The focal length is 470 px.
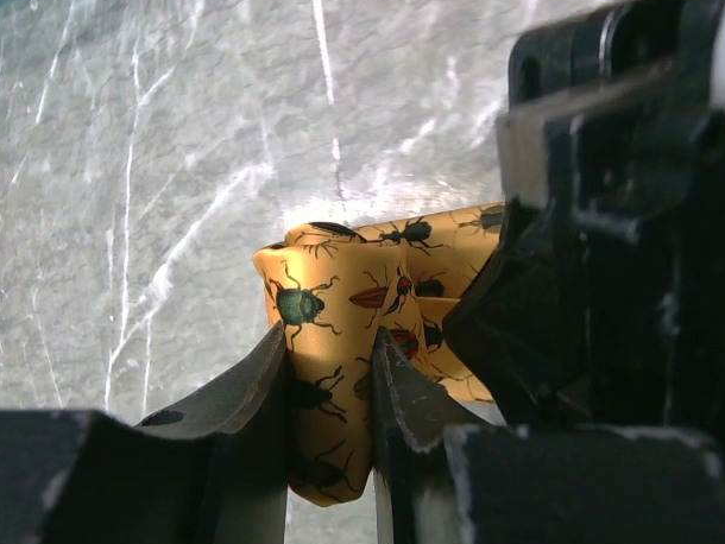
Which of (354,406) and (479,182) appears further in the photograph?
(479,182)

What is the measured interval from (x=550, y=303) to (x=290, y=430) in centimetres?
6.8

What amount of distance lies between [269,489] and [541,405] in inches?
2.73

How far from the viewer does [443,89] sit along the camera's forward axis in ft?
0.609

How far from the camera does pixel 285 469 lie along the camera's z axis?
11.0 cm

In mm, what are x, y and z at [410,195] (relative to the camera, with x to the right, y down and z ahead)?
(20, -32, 194)

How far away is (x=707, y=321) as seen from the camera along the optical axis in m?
0.046

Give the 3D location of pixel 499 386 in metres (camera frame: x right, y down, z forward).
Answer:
(0.040, 0.034, 0.136)

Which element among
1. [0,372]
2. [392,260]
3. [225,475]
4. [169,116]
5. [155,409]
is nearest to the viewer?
[225,475]

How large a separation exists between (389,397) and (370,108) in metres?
0.143

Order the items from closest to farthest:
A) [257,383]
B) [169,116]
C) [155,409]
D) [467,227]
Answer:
[257,383], [467,227], [169,116], [155,409]

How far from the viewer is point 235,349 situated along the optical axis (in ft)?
0.775

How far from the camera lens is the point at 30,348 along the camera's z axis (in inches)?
11.80

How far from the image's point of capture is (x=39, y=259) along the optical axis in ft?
0.943

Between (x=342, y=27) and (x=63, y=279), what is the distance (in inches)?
8.75

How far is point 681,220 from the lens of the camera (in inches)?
1.61

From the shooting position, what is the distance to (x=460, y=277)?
0.601 feet

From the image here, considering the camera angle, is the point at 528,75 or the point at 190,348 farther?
the point at 190,348

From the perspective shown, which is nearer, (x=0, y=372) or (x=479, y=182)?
(x=479, y=182)

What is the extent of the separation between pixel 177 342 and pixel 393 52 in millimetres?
181

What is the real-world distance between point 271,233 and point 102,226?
11.4 cm

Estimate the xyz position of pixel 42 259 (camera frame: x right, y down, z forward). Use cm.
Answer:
(-20.1, -0.8, 28.7)

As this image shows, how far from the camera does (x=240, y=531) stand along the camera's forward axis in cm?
7.2
